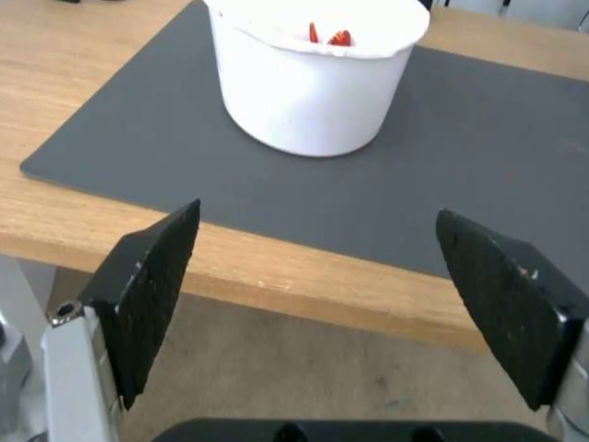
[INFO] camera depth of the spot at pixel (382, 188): 29.7cm.
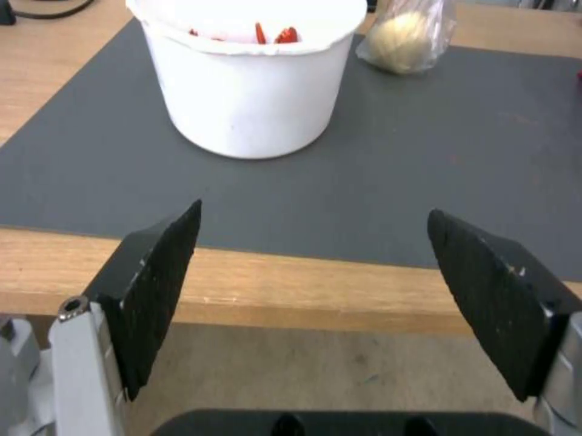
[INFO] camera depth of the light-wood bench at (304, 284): 21.7cm.
